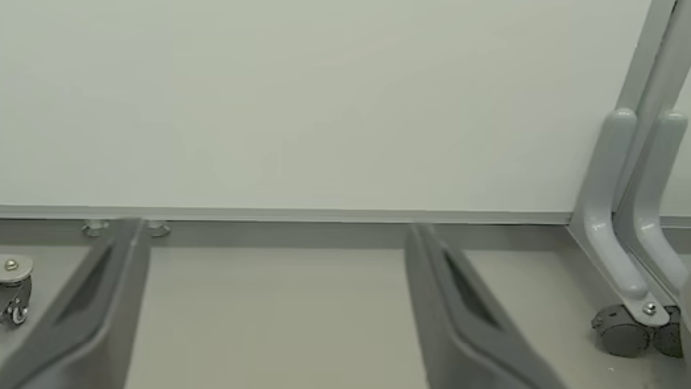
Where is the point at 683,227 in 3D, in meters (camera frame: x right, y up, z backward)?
(0.498, -0.051, -1.014)

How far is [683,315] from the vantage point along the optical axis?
2.434 ft

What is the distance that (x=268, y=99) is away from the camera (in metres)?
0.82

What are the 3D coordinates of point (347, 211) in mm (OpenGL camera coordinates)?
(2, -25, -924)

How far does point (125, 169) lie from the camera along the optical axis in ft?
2.76

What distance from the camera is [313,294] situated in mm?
892

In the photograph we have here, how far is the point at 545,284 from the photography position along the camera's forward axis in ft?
3.17

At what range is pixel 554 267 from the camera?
39.38 inches

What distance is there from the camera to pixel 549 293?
3.116ft

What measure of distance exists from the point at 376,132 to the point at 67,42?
1.321 feet

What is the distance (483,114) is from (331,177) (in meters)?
0.21

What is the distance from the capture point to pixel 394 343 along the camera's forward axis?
2.714ft

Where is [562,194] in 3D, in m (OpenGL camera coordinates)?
(0.305, -0.002, -0.961)

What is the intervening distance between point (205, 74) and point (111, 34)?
0.12m

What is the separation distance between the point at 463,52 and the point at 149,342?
532mm

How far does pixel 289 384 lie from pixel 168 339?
0.553ft

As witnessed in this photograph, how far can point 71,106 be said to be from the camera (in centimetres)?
78.9

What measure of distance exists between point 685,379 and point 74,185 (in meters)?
0.82
